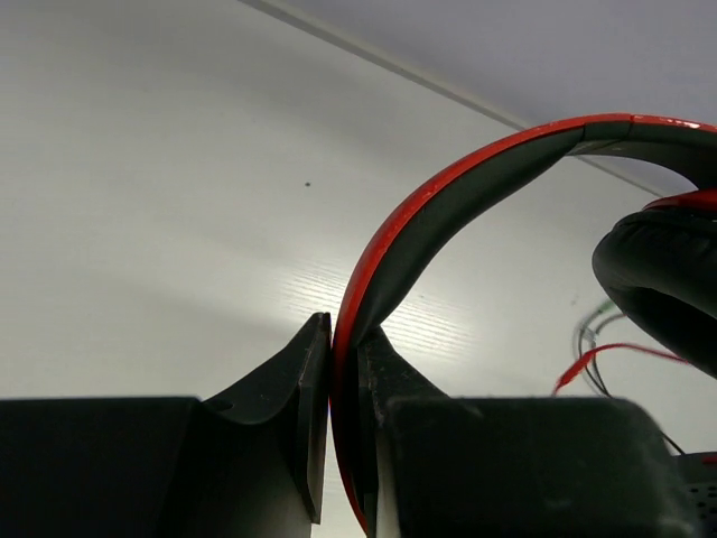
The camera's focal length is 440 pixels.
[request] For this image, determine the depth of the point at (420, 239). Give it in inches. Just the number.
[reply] 4.8
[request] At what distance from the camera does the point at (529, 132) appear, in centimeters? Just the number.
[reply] 12.5
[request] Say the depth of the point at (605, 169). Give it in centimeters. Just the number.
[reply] 58.6
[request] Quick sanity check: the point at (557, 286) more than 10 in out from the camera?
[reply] Yes
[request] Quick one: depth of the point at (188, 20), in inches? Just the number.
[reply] 16.7
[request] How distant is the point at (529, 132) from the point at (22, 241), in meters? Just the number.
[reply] 0.392
